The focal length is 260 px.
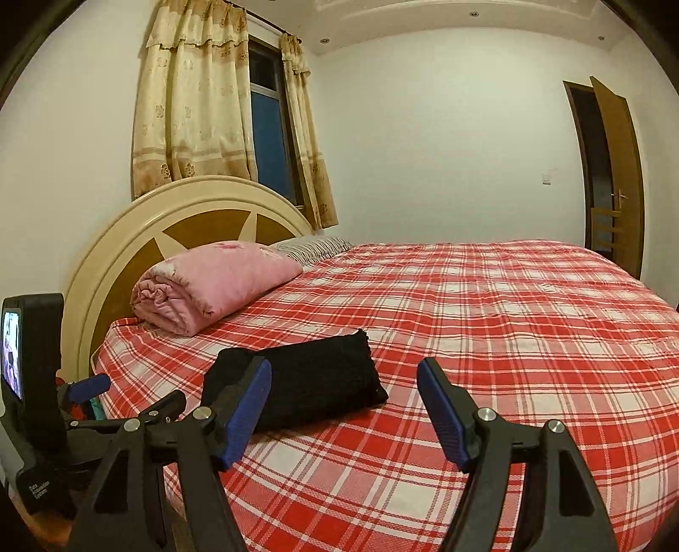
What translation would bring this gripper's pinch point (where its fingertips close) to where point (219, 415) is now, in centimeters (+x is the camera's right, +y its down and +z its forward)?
(-4.4, 0.7, -5.2)

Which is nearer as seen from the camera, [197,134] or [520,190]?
[197,134]

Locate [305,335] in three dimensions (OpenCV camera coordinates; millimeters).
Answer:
(-84, 101, 599)

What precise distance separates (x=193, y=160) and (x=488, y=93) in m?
2.40

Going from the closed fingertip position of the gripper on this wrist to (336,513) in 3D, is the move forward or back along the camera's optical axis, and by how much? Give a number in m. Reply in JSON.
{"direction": "forward", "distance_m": 0.077}

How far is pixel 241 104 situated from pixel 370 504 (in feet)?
6.17

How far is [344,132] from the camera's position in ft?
6.94

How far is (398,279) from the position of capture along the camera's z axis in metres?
0.90

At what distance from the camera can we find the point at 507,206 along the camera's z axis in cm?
184.2

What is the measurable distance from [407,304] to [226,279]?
1.708 feet

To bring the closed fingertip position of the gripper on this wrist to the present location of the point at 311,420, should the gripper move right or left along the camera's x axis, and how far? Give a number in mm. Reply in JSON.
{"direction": "left", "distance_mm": 43}

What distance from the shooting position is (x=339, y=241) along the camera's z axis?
5.042 feet

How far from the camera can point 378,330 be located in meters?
0.57

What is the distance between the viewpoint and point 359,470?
0.838 feet

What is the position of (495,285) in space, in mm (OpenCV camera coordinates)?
(479, -21, 719)

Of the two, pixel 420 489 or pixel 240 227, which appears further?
pixel 240 227

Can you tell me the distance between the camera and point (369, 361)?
1.239 ft

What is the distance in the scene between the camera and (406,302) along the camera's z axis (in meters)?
0.70

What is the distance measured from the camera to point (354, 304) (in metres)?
0.73

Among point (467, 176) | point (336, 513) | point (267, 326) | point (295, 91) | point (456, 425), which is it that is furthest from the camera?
point (467, 176)

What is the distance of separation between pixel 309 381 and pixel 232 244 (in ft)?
2.33

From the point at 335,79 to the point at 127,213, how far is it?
2295 millimetres

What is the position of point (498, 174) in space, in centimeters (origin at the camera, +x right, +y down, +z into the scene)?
(134.0, -100.8, 179.0)

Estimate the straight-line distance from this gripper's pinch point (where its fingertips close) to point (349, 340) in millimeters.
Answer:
307

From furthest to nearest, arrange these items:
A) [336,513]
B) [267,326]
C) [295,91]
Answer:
[295,91] > [267,326] > [336,513]

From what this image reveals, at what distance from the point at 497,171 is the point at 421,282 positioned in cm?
173.9

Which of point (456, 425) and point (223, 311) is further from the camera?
point (223, 311)
